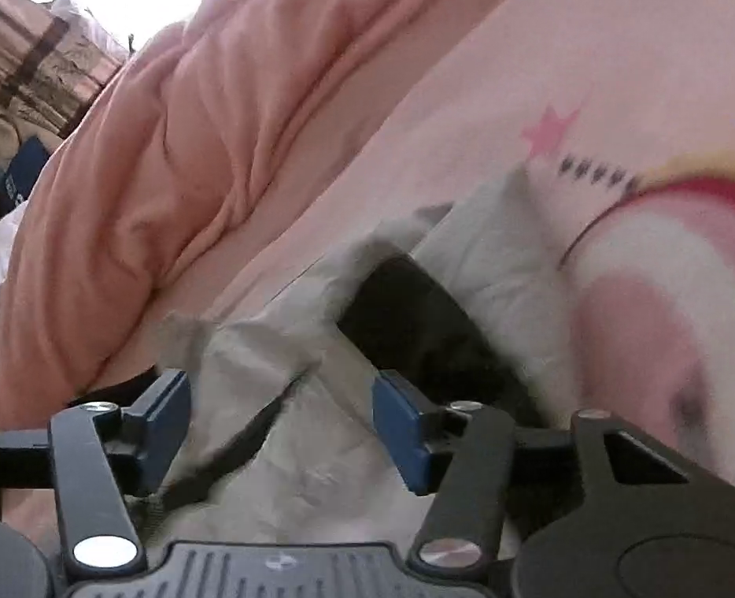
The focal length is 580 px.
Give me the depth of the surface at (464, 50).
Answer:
35.8 cm
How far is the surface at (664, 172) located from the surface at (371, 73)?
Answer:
31.2 cm
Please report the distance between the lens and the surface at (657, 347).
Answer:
18.5 cm
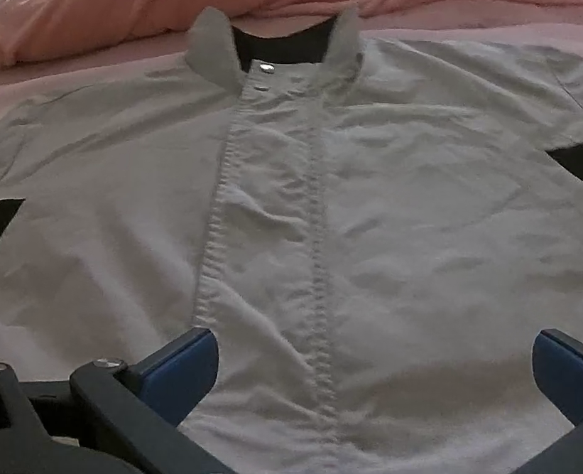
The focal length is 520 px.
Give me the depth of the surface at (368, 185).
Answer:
28.8 cm
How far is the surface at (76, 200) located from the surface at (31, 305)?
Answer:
8.8 cm
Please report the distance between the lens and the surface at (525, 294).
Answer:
22.2 cm
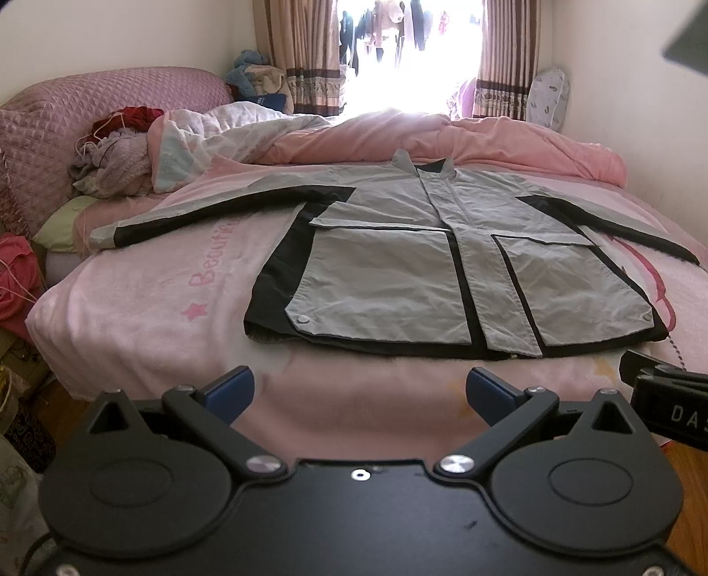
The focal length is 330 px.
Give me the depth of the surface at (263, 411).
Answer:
26.6 cm
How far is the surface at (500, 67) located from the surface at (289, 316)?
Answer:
299.2 cm
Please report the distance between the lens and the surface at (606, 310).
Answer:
30.6 cm
